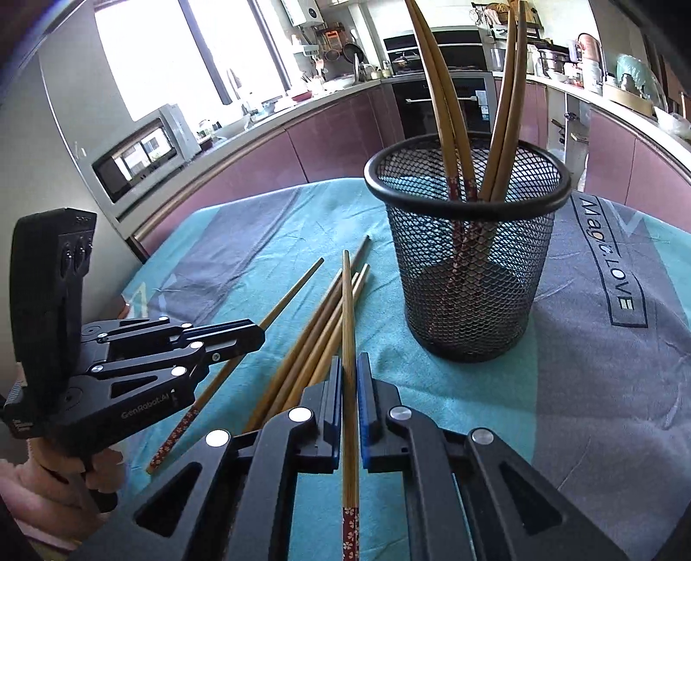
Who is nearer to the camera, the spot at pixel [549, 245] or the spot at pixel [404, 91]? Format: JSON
{"value": "spot at pixel [549, 245]"}
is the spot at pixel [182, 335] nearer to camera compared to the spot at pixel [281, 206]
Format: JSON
{"value": true}
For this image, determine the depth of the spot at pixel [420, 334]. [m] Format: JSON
{"value_m": 0.135}
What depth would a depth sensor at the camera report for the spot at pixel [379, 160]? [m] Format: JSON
{"value_m": 0.102}
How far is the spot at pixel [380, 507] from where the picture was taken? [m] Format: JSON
{"value_m": 0.088}
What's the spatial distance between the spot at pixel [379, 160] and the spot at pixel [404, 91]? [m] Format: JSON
{"value_m": 2.135}
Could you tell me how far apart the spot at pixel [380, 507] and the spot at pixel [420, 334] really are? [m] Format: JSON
{"value_m": 0.089}
